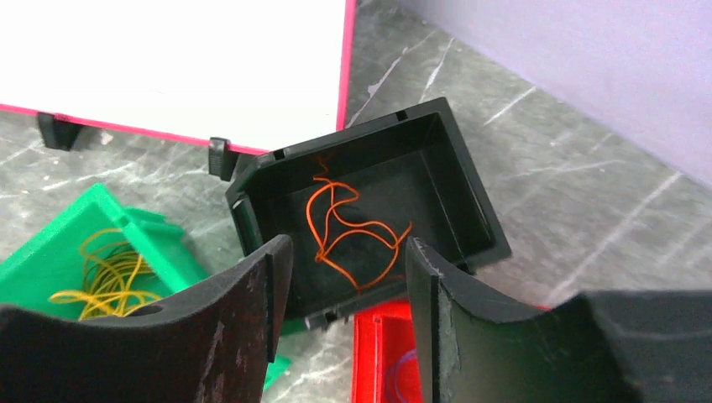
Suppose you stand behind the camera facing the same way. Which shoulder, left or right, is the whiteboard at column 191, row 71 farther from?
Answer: right
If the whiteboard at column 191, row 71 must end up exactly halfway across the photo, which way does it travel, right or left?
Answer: right
